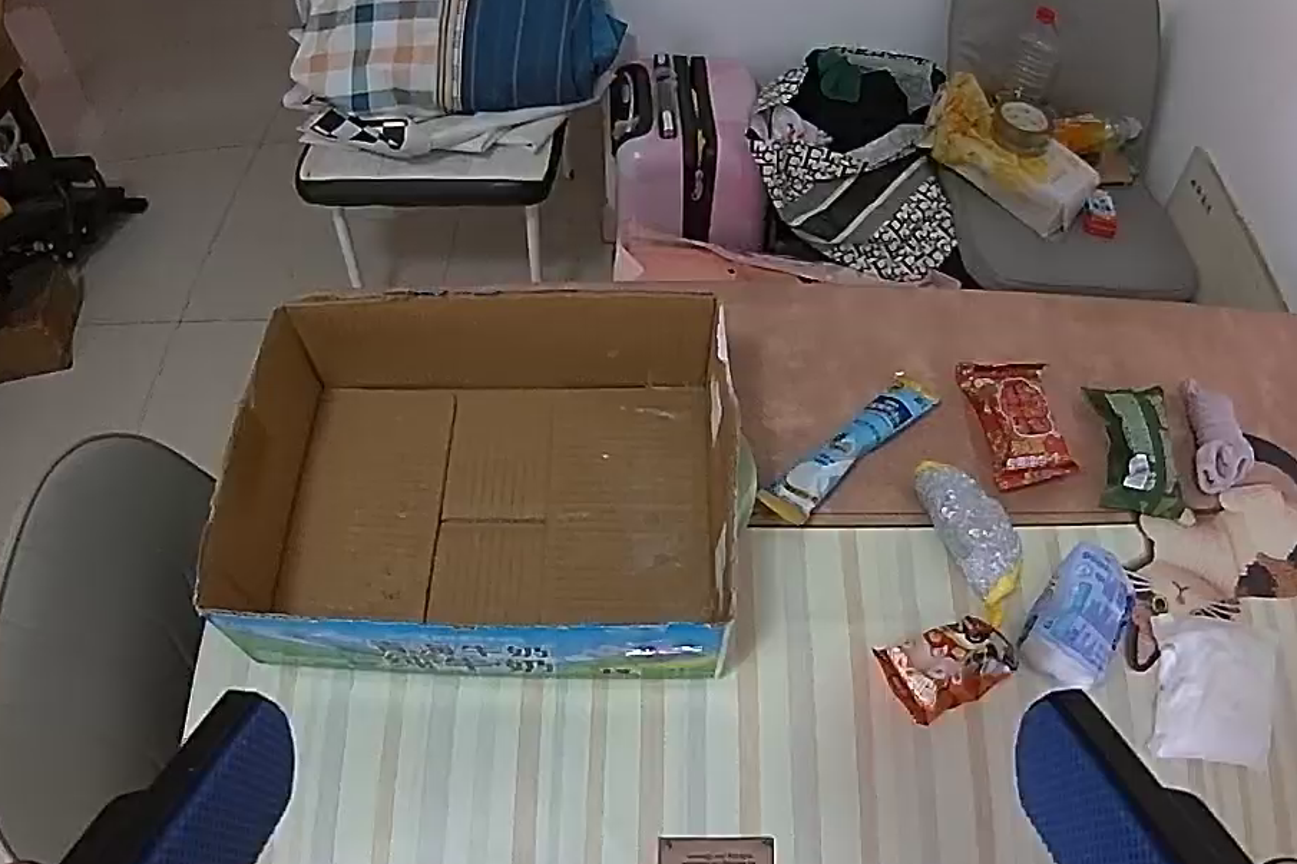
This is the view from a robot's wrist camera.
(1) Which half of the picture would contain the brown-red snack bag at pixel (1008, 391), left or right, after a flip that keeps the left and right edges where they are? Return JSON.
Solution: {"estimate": "right"}
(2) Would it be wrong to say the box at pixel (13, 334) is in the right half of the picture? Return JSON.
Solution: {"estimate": "yes"}
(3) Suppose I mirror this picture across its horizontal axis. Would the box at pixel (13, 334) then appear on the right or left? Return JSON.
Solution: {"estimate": "left"}
